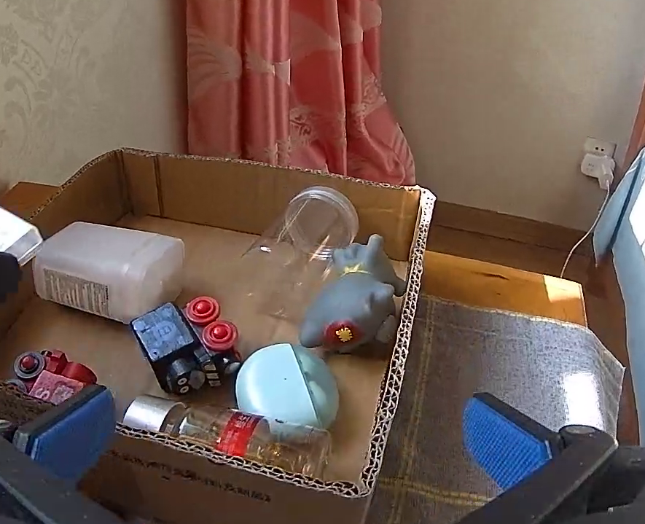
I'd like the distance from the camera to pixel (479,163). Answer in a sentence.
Pixel (479,163) has a depth from the camera of 54.9 in.

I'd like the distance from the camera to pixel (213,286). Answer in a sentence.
Pixel (213,286) has a depth from the camera of 14.7 in.

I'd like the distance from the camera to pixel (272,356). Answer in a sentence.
Pixel (272,356) has a depth from the camera of 11.2 in.

